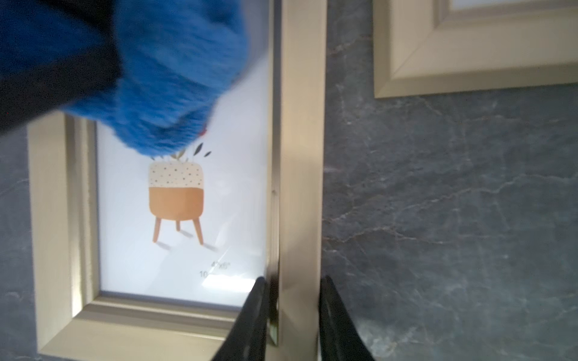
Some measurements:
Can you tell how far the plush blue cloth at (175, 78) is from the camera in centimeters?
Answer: 7.0 cm
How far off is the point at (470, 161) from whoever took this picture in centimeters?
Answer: 8.9 cm
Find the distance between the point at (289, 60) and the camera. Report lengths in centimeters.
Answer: 8.1 cm
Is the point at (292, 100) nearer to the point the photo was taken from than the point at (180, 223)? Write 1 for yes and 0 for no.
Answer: 1
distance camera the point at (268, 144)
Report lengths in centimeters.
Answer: 9.8 cm
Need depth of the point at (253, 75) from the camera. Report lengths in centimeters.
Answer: 9.6 cm
